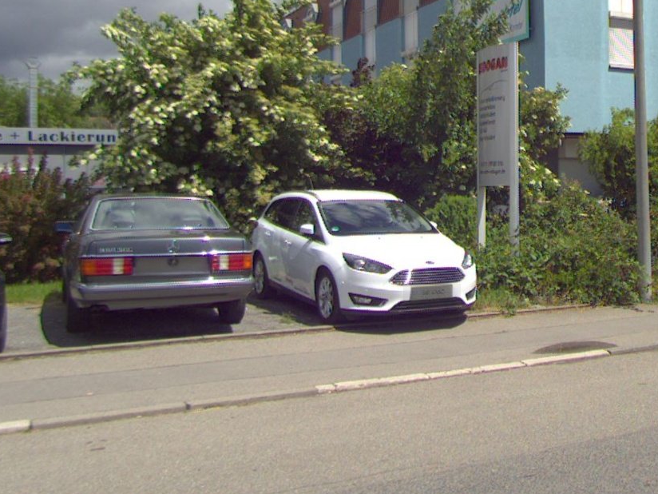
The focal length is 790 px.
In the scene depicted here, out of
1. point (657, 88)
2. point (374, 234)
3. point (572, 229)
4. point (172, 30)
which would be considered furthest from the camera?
point (657, 88)

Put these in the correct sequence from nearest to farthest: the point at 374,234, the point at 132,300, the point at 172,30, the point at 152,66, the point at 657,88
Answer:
the point at 132,300 → the point at 374,234 → the point at 152,66 → the point at 172,30 → the point at 657,88

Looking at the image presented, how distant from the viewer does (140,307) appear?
32.3 feet

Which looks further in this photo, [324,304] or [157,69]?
[157,69]

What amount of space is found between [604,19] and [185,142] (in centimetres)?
1378

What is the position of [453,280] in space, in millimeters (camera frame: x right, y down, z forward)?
(1386, 369, 8666)

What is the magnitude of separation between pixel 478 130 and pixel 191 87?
4.77 metres

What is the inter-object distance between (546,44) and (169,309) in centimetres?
1499

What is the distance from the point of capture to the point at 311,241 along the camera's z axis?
9345 millimetres

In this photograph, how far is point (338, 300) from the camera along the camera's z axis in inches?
340

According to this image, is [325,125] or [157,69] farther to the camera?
[325,125]

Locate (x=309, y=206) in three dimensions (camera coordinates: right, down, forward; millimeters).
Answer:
(-216, -480, 9736)

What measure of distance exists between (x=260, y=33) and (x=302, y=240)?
606 centimetres

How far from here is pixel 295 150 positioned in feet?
49.7

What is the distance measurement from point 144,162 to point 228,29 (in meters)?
2.68

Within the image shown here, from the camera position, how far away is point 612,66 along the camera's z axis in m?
21.9

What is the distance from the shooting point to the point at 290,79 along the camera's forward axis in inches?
591

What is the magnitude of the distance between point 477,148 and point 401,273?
4031 mm

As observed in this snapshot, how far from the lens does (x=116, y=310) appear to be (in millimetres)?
9669

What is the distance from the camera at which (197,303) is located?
9.90 m

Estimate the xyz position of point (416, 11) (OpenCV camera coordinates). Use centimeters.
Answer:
(311, -812, 2770)

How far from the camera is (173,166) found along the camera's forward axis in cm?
1416

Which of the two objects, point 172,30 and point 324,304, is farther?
point 172,30
